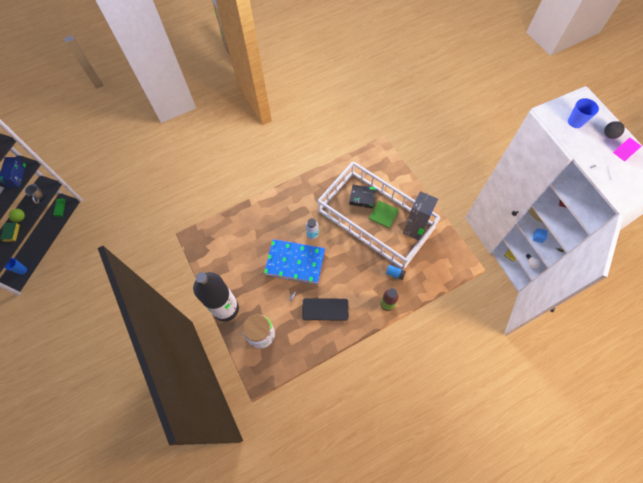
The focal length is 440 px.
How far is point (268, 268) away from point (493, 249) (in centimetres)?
150.7

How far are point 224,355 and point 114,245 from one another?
0.951 m

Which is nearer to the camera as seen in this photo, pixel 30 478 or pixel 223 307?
pixel 223 307

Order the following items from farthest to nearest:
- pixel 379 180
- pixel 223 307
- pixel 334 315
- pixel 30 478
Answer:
1. pixel 30 478
2. pixel 379 180
3. pixel 334 315
4. pixel 223 307

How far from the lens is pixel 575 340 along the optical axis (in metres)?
2.332

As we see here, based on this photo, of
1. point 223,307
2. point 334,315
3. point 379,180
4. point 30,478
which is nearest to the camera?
point 223,307

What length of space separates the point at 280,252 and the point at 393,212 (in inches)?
17.09

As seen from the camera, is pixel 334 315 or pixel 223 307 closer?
pixel 223 307

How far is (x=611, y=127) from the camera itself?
167.7 cm

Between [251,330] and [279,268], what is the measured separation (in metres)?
0.250

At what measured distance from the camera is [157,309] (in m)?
1.753

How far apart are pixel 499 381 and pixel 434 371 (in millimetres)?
330

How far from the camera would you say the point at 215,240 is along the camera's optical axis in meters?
1.577

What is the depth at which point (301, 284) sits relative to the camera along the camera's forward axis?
1.504 meters

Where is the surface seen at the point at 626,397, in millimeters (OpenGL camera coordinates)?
(1528, -779, -2212)

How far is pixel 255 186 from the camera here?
2.752 meters

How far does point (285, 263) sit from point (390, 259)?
0.360 meters

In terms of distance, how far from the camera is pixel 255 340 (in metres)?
1.326

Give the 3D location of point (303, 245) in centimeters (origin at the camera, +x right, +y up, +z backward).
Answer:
(-6.3, -1.5, -153.4)

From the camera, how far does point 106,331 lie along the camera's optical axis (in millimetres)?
2394

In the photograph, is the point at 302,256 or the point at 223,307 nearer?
the point at 223,307

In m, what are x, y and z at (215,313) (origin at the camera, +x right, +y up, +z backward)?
(-0.326, -0.222, -1.363)

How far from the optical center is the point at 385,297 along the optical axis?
1.381 m
